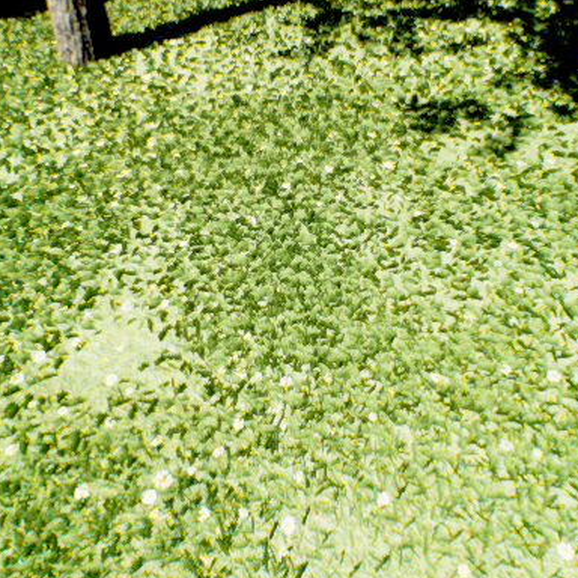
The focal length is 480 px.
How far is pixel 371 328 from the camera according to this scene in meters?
3.63

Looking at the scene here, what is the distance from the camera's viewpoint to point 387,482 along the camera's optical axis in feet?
9.76

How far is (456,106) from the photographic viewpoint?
5.65m

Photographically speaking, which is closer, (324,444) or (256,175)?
(324,444)

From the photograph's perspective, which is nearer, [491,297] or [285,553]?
[285,553]

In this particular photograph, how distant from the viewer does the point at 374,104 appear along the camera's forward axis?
5.79 metres

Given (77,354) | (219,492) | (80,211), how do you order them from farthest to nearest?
1. (80,211)
2. (77,354)
3. (219,492)

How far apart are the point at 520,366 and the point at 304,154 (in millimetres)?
2952

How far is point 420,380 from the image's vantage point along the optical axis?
132 inches

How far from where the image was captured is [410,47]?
6761mm

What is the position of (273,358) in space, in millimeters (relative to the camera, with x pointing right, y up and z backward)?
(-110, -475, -3490)

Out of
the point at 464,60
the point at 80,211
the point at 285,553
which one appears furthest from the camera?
the point at 464,60

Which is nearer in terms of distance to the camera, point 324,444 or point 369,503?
point 369,503

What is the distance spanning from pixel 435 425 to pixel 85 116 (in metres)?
5.36

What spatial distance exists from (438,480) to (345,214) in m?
2.35

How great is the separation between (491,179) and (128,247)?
3.61 meters

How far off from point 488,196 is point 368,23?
4.48 meters

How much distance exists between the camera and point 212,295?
3.83m

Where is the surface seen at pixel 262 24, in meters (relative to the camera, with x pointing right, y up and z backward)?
(-0.43, 4.40, -7.54)

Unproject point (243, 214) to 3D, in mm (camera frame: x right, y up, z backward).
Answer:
(-433, 722, -4507)

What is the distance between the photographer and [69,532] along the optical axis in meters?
2.86

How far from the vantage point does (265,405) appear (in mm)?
3238

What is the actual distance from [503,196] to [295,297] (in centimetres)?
234
